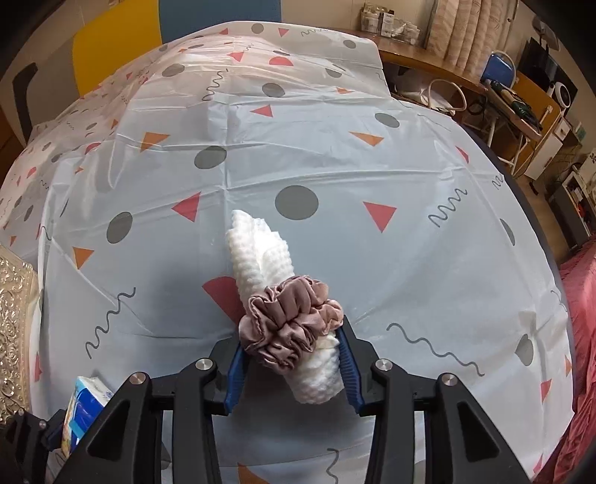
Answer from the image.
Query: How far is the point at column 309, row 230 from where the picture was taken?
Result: Roughly 15.1 centimeters.
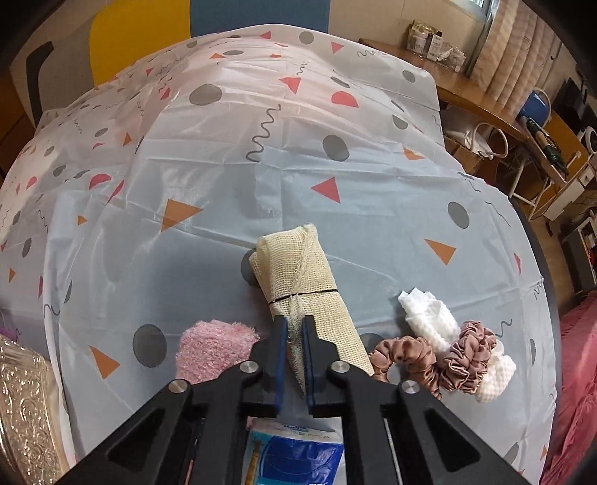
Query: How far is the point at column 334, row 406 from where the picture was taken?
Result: Roughly 6.5 centimeters.
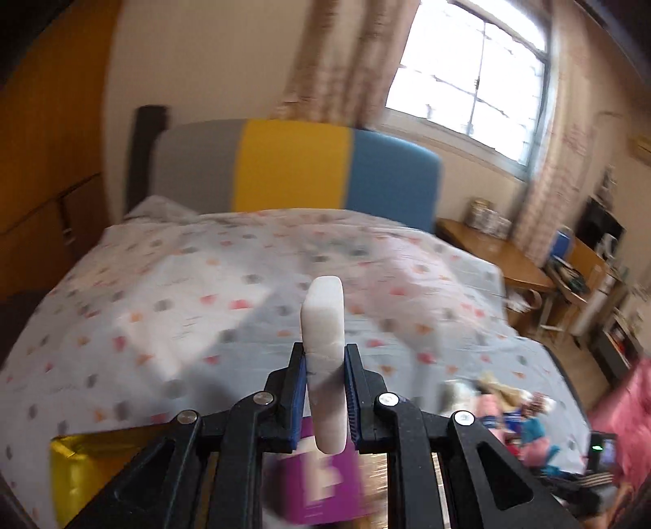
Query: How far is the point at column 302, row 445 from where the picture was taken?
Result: Roughly 17.7 centimeters.
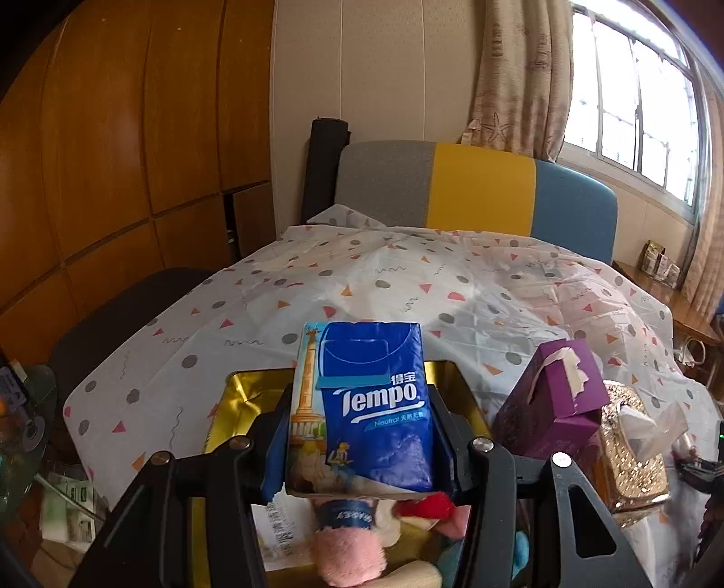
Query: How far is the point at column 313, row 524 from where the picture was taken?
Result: Roughly 18.4 centimeters.
